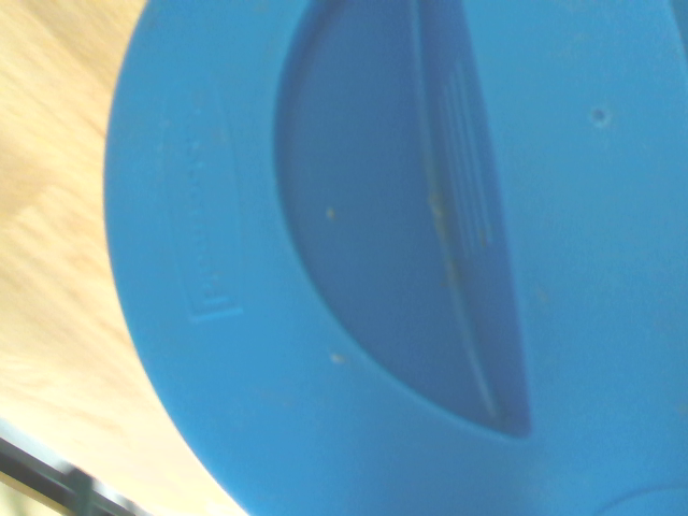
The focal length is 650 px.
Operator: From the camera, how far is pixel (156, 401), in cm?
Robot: 46.6 centimeters.
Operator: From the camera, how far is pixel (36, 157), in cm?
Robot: 38.2 centimeters.
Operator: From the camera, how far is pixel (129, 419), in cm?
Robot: 46.6 centimeters.
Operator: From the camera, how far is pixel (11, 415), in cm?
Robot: 44.0 centimeters.
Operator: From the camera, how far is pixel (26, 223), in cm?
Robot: 39.5 centimeters.
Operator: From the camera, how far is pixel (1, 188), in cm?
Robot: 38.3 centimeters.
